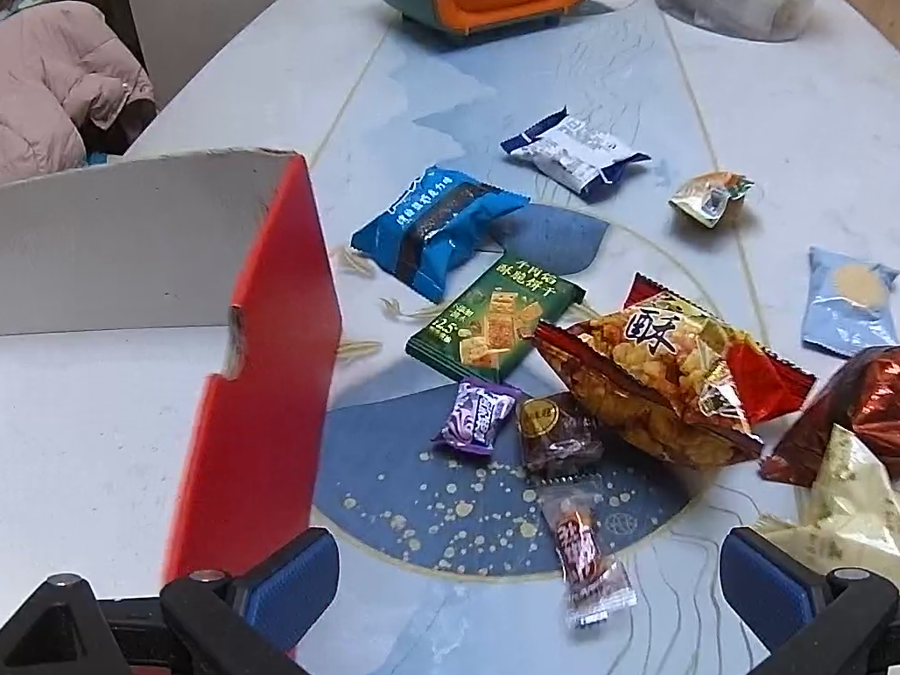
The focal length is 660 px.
the on-screen vertical direction for getting the red box at (258, 392) to the small red candy at (587, 554) is down
If the small crumpled wrapper at (709, 200) were picked up and set down at the white-and-navy packet at (573, 151), it would have traveled across the image to the left.
Pushing the green cracker pack at (495, 319) to the red box at (258, 392) moves it, in depth from the camera, closer
With respect to the big orange-and-red chip bag at (661, 379), the red box at (258, 392) is positioned to the left in the frame.
In this shot, the vertical image direction of the small red candy at (587, 554) with respect to the blue pack at (438, 226) is down.
Which way the green cracker pack at (495, 319) moves to reach the red box at (258, 392), left or right in the image: left.
